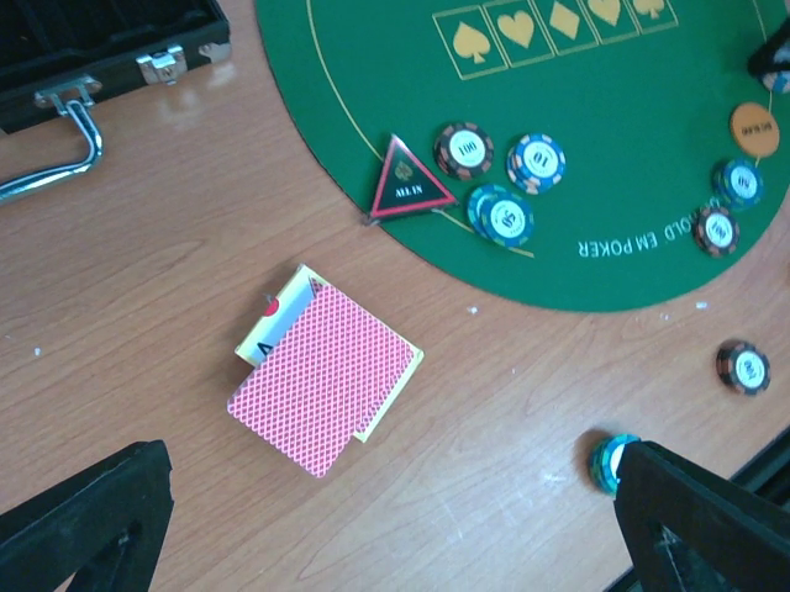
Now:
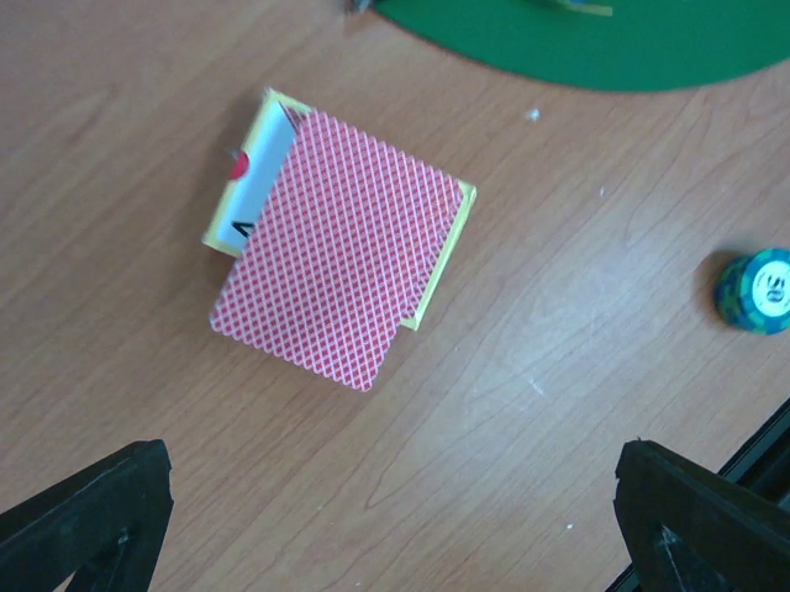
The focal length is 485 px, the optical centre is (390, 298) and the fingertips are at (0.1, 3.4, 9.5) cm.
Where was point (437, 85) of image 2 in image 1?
[411, 279]
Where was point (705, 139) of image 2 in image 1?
[590, 348]
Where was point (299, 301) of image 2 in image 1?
[289, 404]
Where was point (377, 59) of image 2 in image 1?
[375, 256]
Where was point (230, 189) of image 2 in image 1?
[262, 321]
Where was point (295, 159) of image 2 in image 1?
[309, 312]
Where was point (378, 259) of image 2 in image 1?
[348, 387]
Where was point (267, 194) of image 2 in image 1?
[286, 330]
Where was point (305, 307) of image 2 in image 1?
[292, 409]
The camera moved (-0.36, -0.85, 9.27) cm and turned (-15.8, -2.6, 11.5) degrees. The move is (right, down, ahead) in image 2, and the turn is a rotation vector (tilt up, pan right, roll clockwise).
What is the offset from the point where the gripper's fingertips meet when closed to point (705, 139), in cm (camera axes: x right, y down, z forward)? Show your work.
Match in image 1: (590, 348)
Lens distortion: small
Without the rotation = (590, 348) rotated by (15.8, 2.6, -11.5) degrees = (613, 168)
Parallax in x = 613 − 705 = -92 px
Pixels from centre = 613 − 390 = 223 px
Depth = (focal length × move right − pixels from centre × move ahead) ÷ parallax = (485 × (-0.36) − 223 × 9.27) ÷ (-92) = (-174.6 − 2067.21) ÷ (-92) = -2241.81 ÷ (-92) = 24.4 cm
Right of the camera ≈ 16.1 cm
Down from the camera ≈ -8.1 cm
From the fingertips = (right, down, depth) − fingertips = (16.1, -8.1, 24.4) − (0.1, 3.4, 9.5) = (16.0, -11.5, 14.9) cm
Between the fingers? no
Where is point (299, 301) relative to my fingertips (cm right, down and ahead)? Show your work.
Match in image 1: (289, 404)
Lens distortion: small
Without the rotation = (289, 404) rotated by (15.8, 2.6, -11.5) degrees = (323, 284)
Parallax in x = 323 − 299 = 24 px
Pixels from centre = 323 − 390 = -67 px
Depth = (focal length × move right − pixels from centre × move ahead) ÷ parallax = (485 × (-0.36) − (-67) × 9.27) ÷ 24 = (-174.6 − (-621.09)) ÷ 24 = 446.49 ÷ 24 = 18.6 cm
Right of the camera = (x − centre x) × depth ÷ focal length = (299 − 390) × 18.6 ÷ 485 = -3.5 cm
Down from the camera = (y − centre y) × depth ÷ focal length = (301 − 298) × 18.6 ÷ 485 = 0.1 cm
From the fingertips = (right, down, depth) − fingertips = (-3.5, 0.1, 18.6) − (0.1, 3.4, 9.5) = (-3.6, -3.3, 9.1) cm
Between the fingers? no
